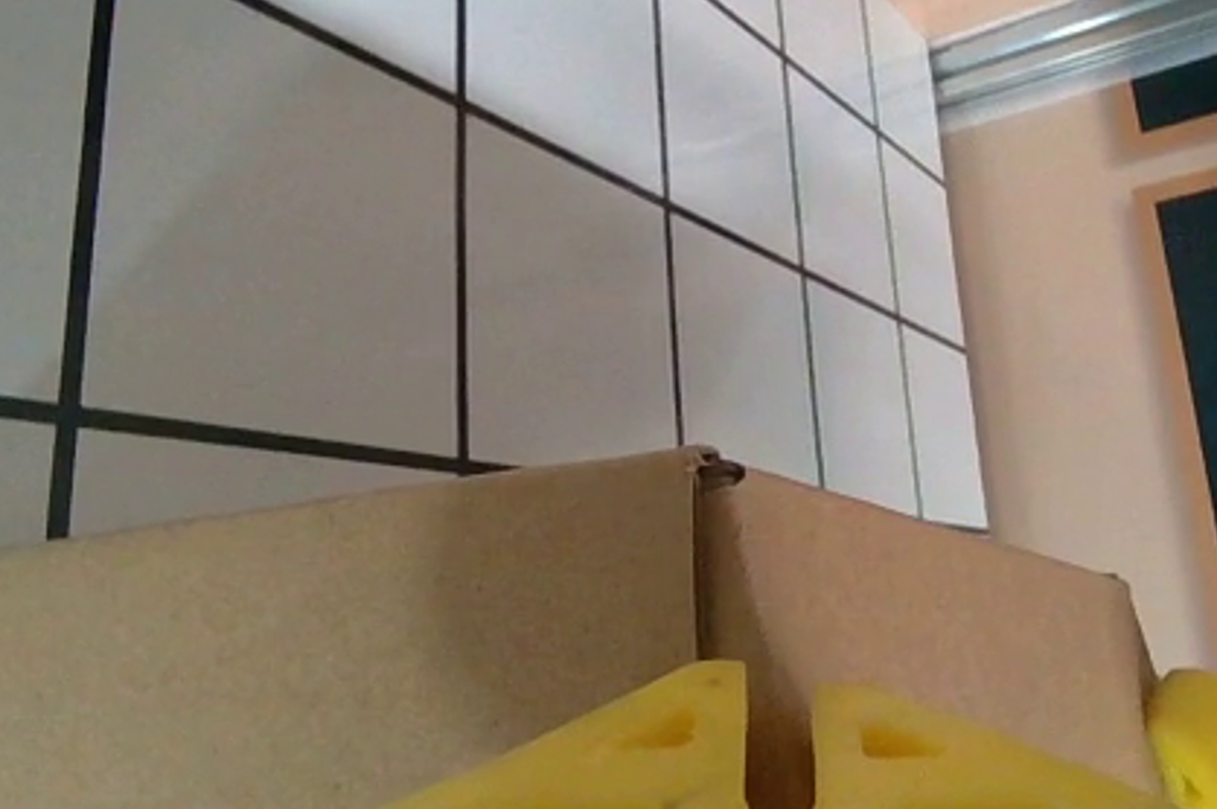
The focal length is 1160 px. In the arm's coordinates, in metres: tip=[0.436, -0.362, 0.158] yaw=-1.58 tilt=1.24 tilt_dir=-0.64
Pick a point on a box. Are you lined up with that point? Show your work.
Box: at (94, 734)
Going straight down, the gripper lands at: (98, 758)
Error right in the picture ≈ -0.005 m
Error up in the picture ≈ 0.002 m
Picture right, in the arm's axes = (cos(yaw), sin(yaw)) = (cos(-1.58), sin(-1.58)) = (-0.009, -1.000)
Picture up, in the arm's axes = (-sin(yaw), cos(yaw)) = (1.000, -0.009)
Move = error right × picture right + error up × picture up = -0.005 × (-0.009, -1.000) + 0.002 × (1.000, -0.009) = (0.002, 0.005) m
Target = tip + move = (0.436, -0.362) + (0.002, 0.005) = (0.438, -0.357) m
Distance to move = √(0.002² + 0.005²) = 0.005 m
Lined up (within 0.02 m)? 0.005 < 0.02, so yes
